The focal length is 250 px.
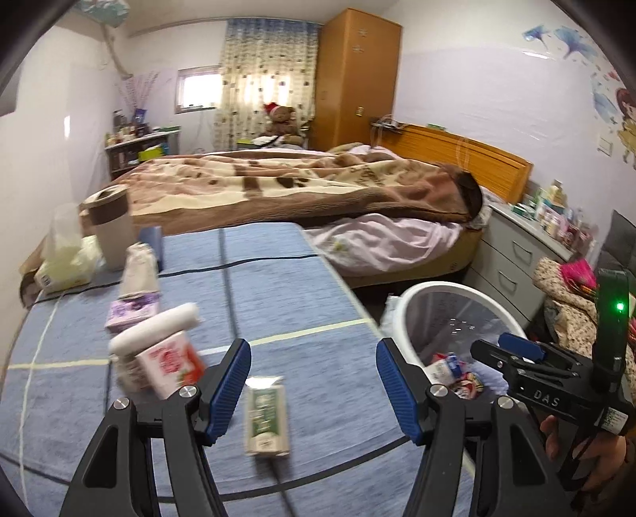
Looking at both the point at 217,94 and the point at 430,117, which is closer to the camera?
the point at 430,117

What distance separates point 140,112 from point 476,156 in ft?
9.75

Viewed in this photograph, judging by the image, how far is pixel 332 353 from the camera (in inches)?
9.96

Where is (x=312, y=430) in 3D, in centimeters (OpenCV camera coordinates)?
(-0.3, 13.2, 18.4)

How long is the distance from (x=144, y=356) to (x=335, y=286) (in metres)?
0.26

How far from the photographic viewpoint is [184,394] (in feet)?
0.23

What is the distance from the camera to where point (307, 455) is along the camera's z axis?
0.537 feet

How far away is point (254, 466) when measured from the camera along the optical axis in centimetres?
15.0

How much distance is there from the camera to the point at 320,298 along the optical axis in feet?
1.06

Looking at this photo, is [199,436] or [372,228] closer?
[199,436]

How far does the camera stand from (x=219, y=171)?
39.28 inches

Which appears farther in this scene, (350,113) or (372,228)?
(350,113)

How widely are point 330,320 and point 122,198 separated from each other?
373 millimetres

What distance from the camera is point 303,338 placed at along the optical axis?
26.6cm

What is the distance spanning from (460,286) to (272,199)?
585mm

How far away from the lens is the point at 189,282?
1.055 ft

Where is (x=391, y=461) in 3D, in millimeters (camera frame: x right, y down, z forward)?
(65, 157, 160)

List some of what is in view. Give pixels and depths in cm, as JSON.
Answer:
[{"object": "green box", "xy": [267, 422], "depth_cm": 16.1}]
